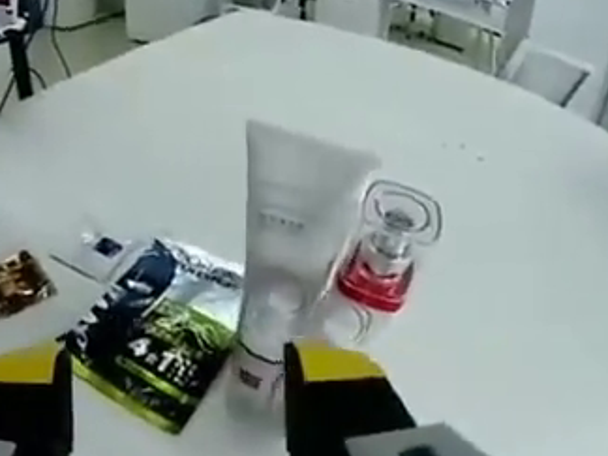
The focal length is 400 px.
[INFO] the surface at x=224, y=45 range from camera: 796 mm
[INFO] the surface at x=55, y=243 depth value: 318 mm
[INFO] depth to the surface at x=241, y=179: 446 mm
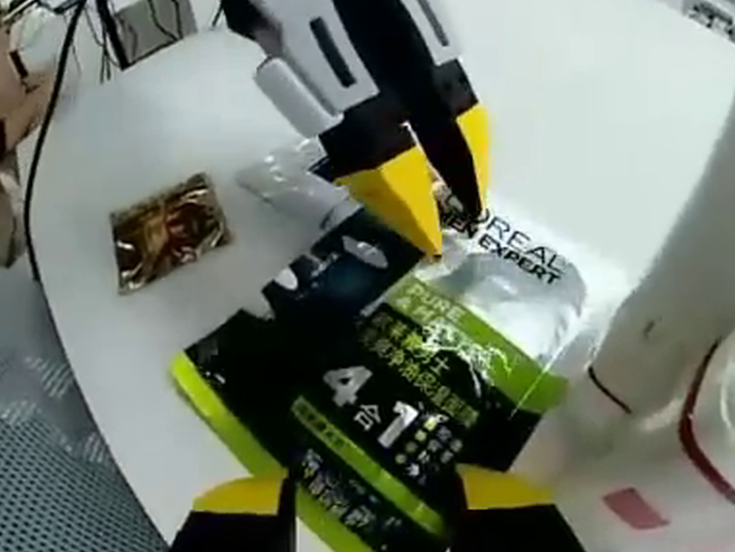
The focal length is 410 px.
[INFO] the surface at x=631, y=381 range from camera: 77 mm
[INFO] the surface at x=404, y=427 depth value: 128 mm
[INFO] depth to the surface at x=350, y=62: 118 mm
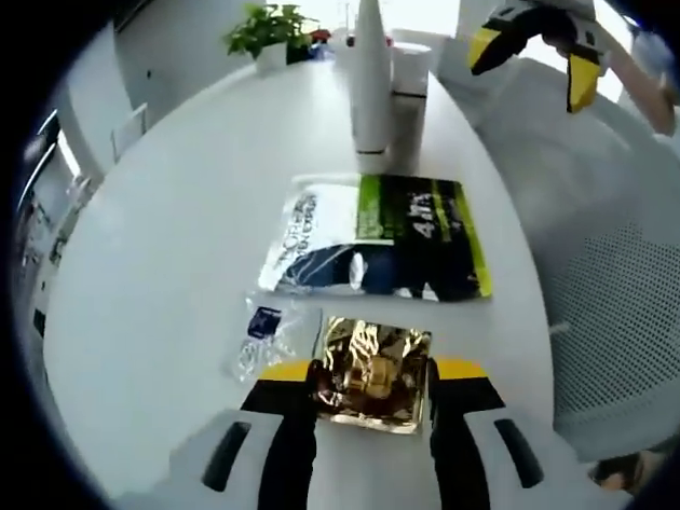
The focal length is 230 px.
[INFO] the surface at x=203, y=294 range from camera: 158 mm
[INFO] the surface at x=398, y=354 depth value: 120 mm
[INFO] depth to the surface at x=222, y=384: 120 mm
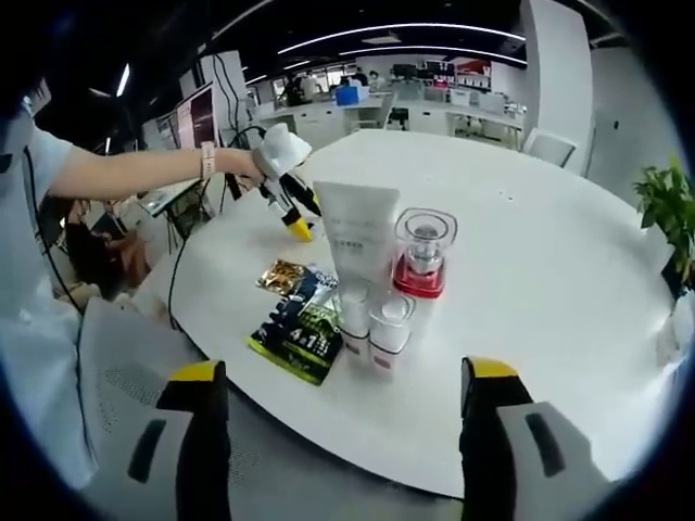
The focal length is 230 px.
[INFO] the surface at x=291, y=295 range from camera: 319 mm
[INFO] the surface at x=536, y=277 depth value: 272 mm
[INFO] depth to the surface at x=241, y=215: 531 mm
